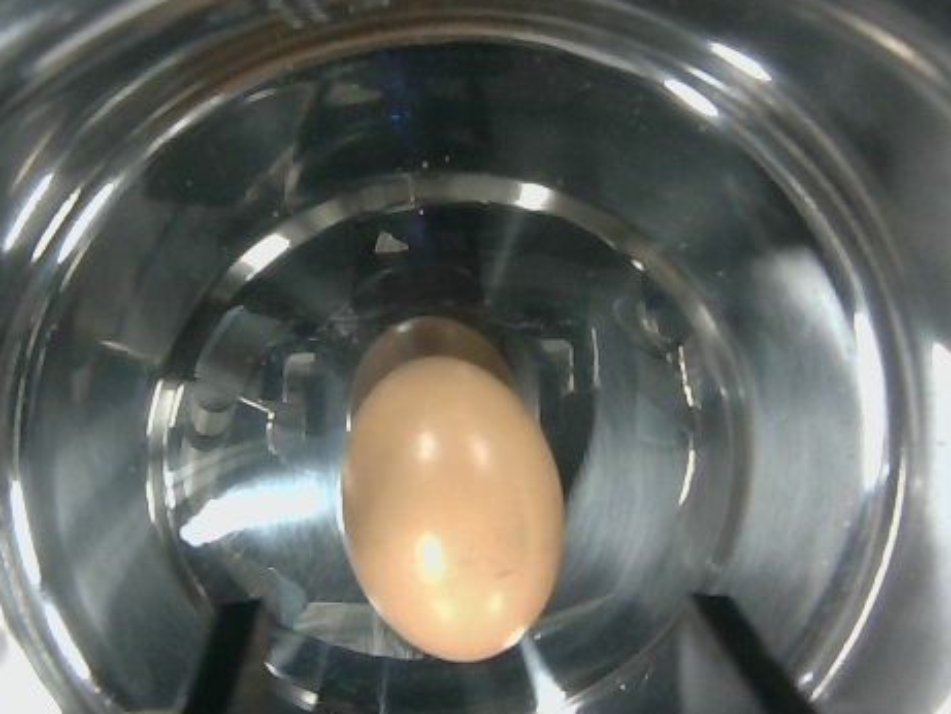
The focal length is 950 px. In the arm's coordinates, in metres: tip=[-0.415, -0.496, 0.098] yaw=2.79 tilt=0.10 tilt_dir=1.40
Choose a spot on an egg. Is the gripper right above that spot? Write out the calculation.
Egg: pixel (448, 469)
Where the gripper would land: (471, 642)
Offset right in the picture ≈ -0.004 m
Offset up in the picture ≈ 0.032 m
Picture right, in the arm's axes = (cos(yaw), sin(yaw)) = (cos(2.79), sin(2.79)) = (-0.939, 0.344)
Picture up, in the arm's axes = (-sin(yaw), cos(yaw)) = (-0.344, -0.939)
Move = offset right × picture right + offset up × picture up = -0.004 × (-0.939, 0.344) + 0.032 × (-0.344, -0.939) = (-0.007, -0.031) m
New position = tip + move = (-0.415, -0.496) + (-0.007, -0.031) = (-0.422, -0.527) m
Length of the move = √((-0.007)² + (-0.031)²) = 0.032 m
Lined up (within 0.02 m)? 0.032 ≥ 0.02, so no
